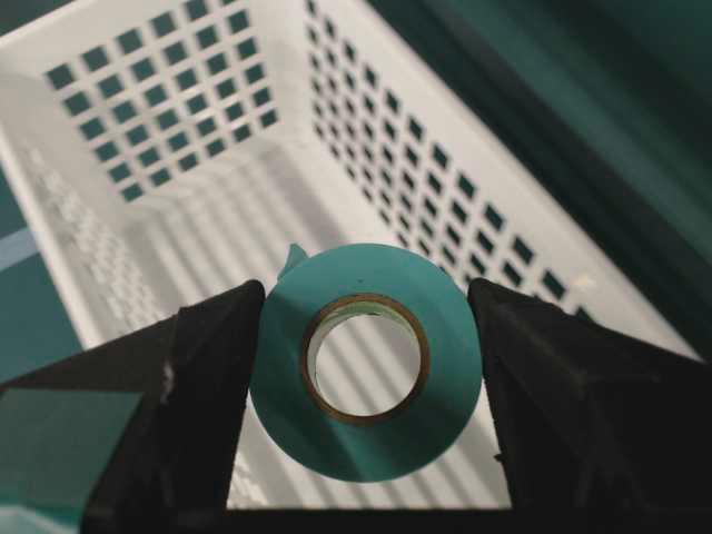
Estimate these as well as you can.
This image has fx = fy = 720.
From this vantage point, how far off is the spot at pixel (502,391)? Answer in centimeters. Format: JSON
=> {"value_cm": 13.6}
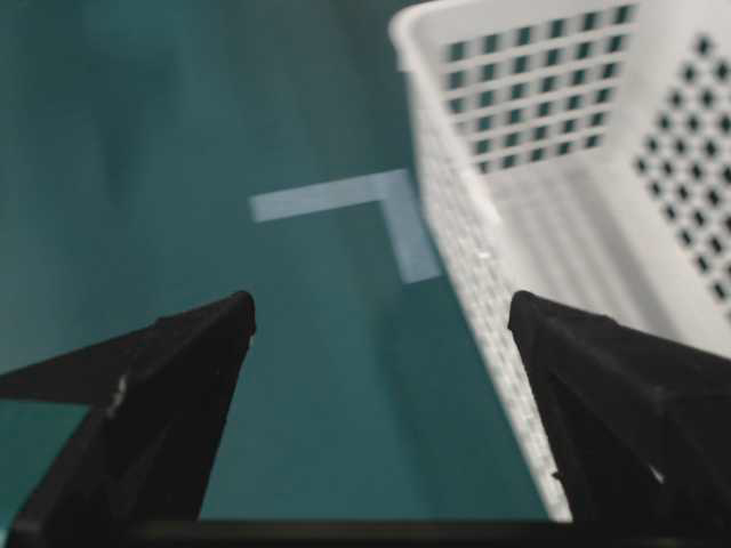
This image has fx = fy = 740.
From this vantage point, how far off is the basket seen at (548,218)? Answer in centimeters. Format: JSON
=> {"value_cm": 38.9}
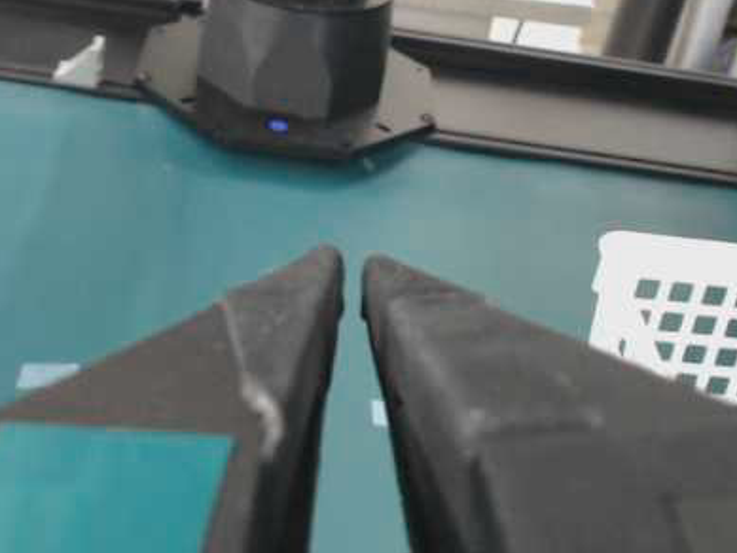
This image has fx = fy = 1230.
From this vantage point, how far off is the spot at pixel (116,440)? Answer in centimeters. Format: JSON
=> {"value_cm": 8.7}
